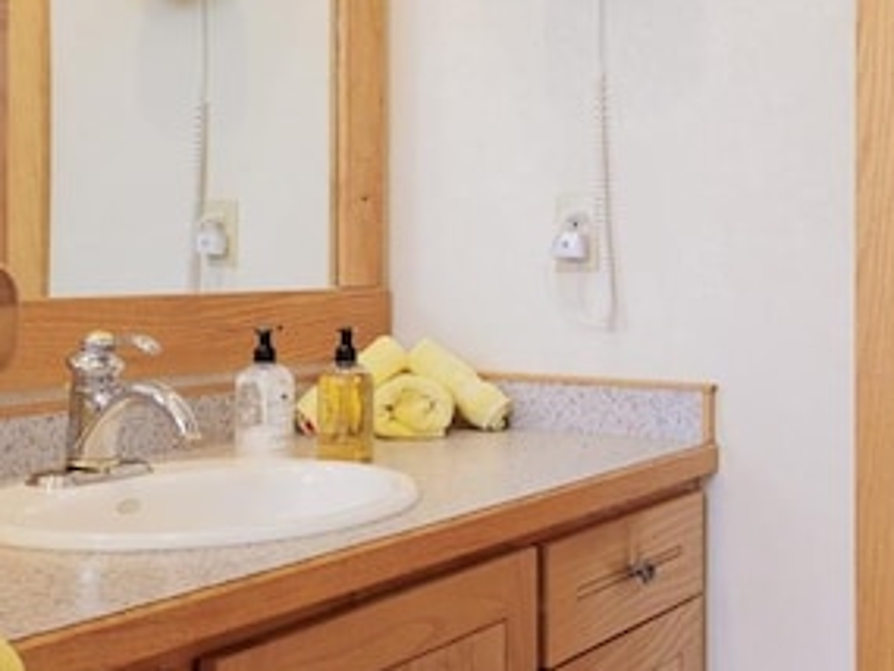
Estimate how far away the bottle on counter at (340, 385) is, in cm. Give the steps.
Edge pixels: (345, 325), (345, 460)
Actual size ~ 18.3 cm
Size in the image = 460 - 325 = 135 px
Focal length ~ 1390 px
Depth = focal length * actual size / size in the image = 1390 * 18.3 / 135 = 188.4 cm
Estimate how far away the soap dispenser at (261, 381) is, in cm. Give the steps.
Edge pixels: (265, 327), (265, 452)
Actual size ~ 16.0 cm
Size in the image = 452 - 327 = 125 px
Depth = focal length * actual size / size in the image = 1390 * 16.0 / 125 = 177.9 cm
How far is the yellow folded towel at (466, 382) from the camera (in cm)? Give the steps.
Edge pixels: (411, 354), (508, 426)
Actual size ~ 17.6 cm
Size in the image = sqrt((508 - 411)**2 + (426 - 354)**2) = 121 px
Depth = focal length * actual size / size in the image = 1390 * 17.6 / 121 = 202.2 cm
